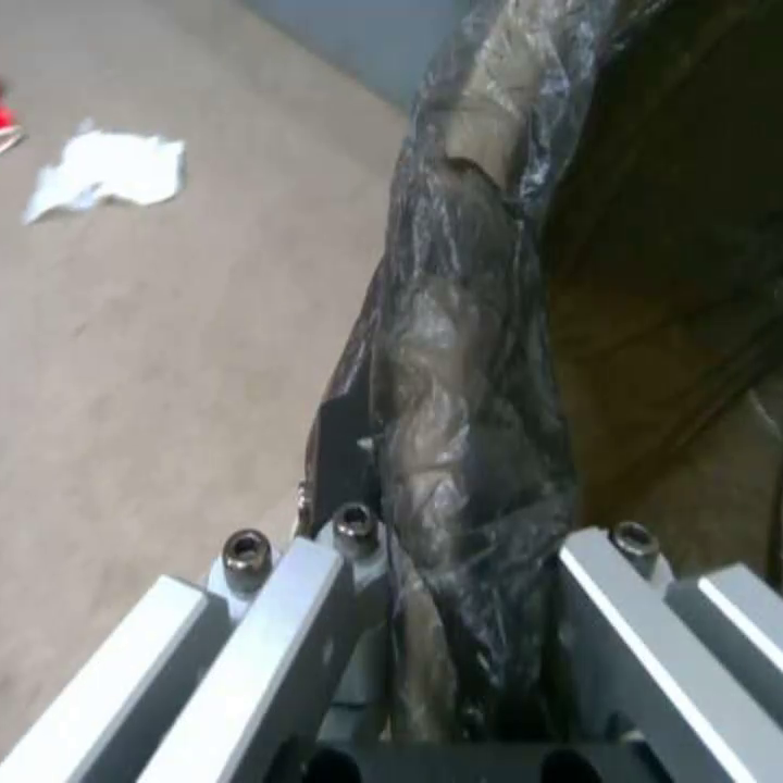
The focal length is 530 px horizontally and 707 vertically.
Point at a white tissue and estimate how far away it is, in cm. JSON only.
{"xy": [125, 166], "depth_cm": 74.5}
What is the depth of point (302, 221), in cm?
65.4
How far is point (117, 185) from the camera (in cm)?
72.8
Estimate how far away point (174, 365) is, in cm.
55.7
